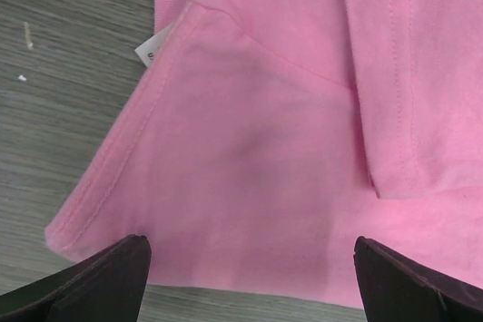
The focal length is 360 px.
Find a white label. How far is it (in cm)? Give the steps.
Location: (148, 48)
Edge pixels: (140, 58), (171, 28)
Size in the image = √((171 − 140)² + (58 − 28)²) = 43 px
Real size ≈ 1.9 cm
Depth = focal length × real size / size in the image = 360 × 1.9 / 43 = 15.9 cm
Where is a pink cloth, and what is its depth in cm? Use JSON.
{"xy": [239, 157], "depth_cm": 15.8}
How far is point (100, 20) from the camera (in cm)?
15.3
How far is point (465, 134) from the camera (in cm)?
15.4
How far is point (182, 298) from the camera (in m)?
0.176
